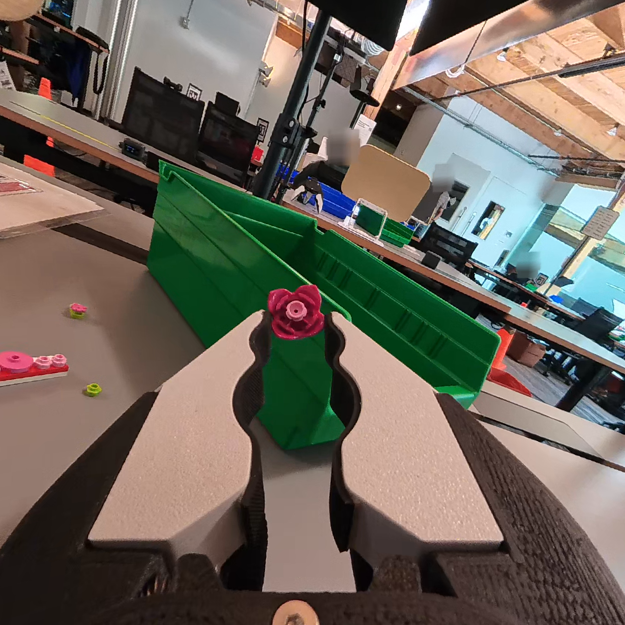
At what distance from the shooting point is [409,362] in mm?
396

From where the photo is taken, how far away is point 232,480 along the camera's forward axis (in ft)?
0.231

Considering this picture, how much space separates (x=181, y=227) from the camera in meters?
0.345

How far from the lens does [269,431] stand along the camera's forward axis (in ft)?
0.826

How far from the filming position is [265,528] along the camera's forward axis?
18.3 cm

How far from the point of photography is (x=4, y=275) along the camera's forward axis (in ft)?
0.924

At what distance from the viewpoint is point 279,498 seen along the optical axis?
0.681 ft

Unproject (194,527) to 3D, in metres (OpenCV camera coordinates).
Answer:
(-0.020, 0.036, 0.062)

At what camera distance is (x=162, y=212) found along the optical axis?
0.376 meters

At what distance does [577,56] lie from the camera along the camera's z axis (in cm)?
502.2

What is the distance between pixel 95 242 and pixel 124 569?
42.0cm

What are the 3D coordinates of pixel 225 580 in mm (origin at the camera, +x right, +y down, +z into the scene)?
(-37, 112, 153)

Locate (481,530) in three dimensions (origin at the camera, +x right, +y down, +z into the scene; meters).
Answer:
(0.027, 0.036, 0.063)
